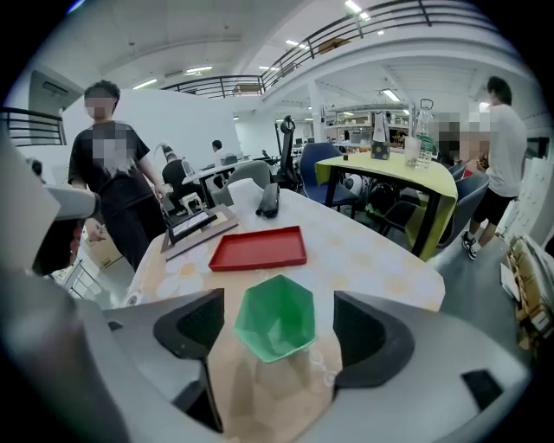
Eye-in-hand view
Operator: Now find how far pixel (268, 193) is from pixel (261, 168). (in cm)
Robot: 43.7 cm
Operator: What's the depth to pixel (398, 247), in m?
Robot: 0.205 m
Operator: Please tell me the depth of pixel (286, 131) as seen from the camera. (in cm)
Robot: 123.0 cm
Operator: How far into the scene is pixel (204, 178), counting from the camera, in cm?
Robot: 113.0 cm
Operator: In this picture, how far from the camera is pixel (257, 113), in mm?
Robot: 4044 mm
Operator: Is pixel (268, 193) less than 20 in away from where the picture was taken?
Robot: yes
